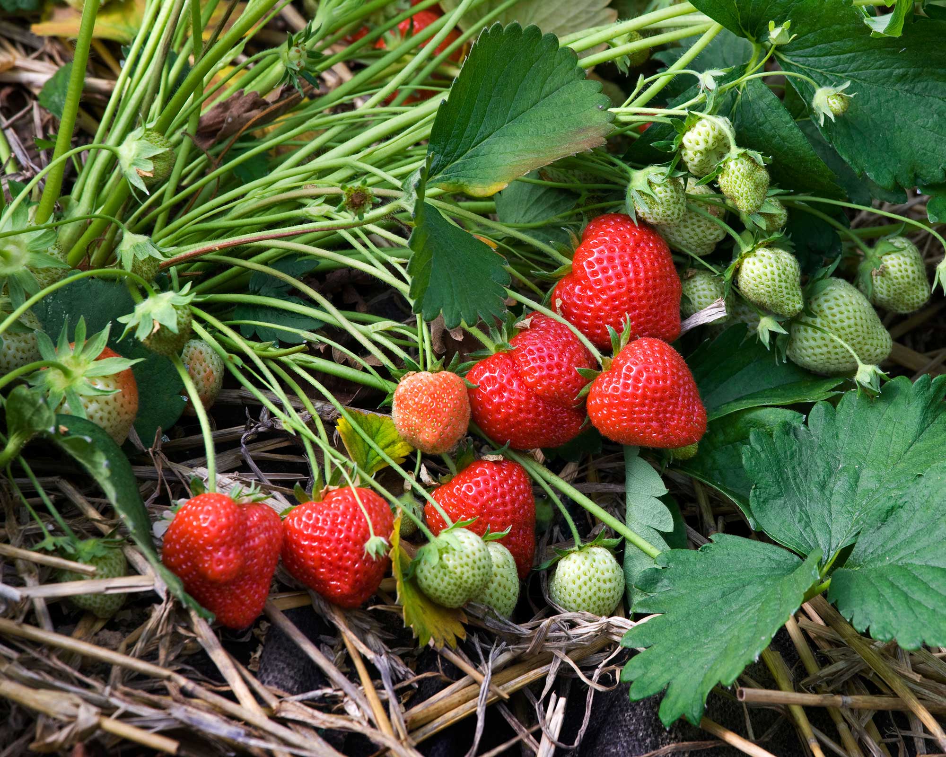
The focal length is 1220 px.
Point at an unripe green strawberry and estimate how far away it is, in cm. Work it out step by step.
Location: (842, 323)
Edge pixels: (787, 347), (879, 318)
Apparent size = √((879 - 787)² + (347 - 318)²) = 96 px
Physical size ≈ 3.3 cm
Depth = focal length · physical size / apparent size = 1220 · 3.3 / 96 = 41.9 cm
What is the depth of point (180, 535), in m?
0.339
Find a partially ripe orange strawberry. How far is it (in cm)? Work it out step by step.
Location: (431, 409)
Edge pixels: (428, 371), (434, 453)
Apparent size = √((434 - 428)² + (453 - 371)²) = 82 px
Physical size ≈ 2.5 cm
Depth = focal length · physical size / apparent size = 1220 · 2.5 / 82 = 37.2 cm
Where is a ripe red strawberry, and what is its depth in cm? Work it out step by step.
Location: (224, 554)
Edge pixels: (201, 494), (250, 622)
Apparent size = √((250 - 201)² + (622 - 494)²) = 137 px
Physical size ≈ 3.8 cm
Depth = focal length · physical size / apparent size = 1220 · 3.8 / 137 = 33.8 cm
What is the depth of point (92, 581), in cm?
33.8
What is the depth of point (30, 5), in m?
0.515
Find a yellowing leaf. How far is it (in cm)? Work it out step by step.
Location: (421, 604)
Edge pixels: (390, 534), (454, 648)
Apparent size = √((454 - 390)² + (648 - 534)²) = 131 px
Physical size ≈ 3.8 cm
Depth = focal length · physical size / apparent size = 1220 · 3.8 / 131 = 35.4 cm
